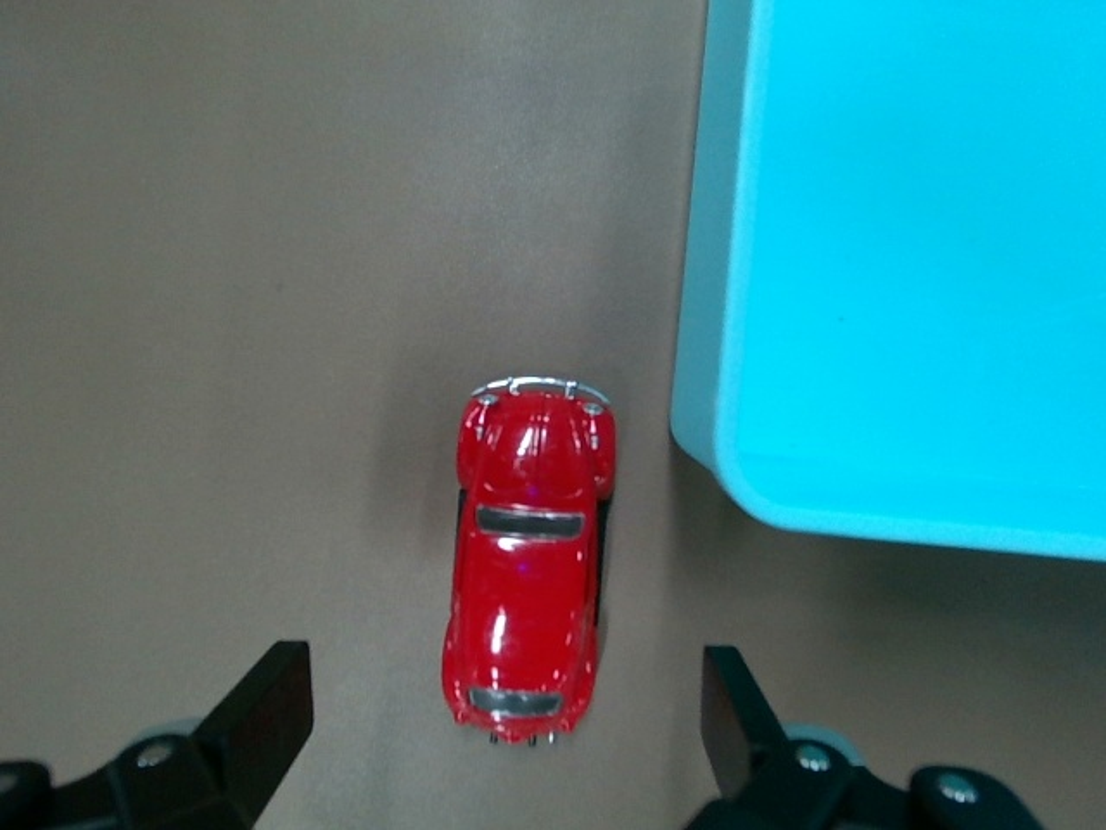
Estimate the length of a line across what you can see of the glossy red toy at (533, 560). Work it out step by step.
Physical size: about 4.2 cm
Endpoints: (455, 555), (600, 565)
Apparent size = sqrt((600 - 455)^2 + (565 - 555)^2) = 145 px
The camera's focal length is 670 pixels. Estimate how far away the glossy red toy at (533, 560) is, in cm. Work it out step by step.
Depth = focal length * physical size / apparent size = 670 * 4.2 / 145 = 19.4 cm
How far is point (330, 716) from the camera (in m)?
0.214
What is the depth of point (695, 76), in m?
0.221
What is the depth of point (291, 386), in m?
0.216
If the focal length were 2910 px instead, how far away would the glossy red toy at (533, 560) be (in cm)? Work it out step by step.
Depth = focal length * physical size / apparent size = 2910 * 4.2 / 145 = 84.3 cm
